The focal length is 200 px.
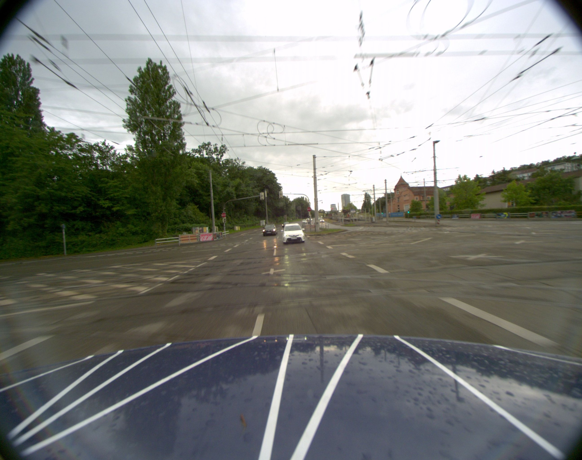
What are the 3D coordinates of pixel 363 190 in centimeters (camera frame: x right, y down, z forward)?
(1705, -994, 4905)

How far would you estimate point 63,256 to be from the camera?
679 inches

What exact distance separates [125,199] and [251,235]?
1554 cm

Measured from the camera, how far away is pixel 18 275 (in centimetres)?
1017

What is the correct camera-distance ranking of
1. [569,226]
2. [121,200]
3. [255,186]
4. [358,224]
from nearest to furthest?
[569,226], [358,224], [121,200], [255,186]

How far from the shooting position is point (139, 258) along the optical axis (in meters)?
13.5

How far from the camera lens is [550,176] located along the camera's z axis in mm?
42077

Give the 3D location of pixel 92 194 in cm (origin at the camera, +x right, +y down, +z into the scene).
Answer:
(-2145, -402, 2191)

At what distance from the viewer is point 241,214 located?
55103mm

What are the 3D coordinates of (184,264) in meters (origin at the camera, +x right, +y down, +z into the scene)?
(-5.38, 1.61, 10.23)

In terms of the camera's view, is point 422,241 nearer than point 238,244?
Yes

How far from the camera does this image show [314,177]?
26.5m

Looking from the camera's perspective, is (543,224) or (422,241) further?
(543,224)

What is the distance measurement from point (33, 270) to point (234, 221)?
35368 mm

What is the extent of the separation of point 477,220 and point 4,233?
41736 millimetres

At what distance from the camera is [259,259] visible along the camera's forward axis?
35.1 ft

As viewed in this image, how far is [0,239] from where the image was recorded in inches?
719

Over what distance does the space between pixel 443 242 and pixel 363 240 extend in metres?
2.70

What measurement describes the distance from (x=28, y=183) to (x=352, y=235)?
1142 inches

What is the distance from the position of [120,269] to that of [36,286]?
2722 millimetres

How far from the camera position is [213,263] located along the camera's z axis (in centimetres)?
1001

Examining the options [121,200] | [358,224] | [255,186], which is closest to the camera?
[358,224]

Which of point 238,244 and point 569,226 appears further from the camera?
point 238,244
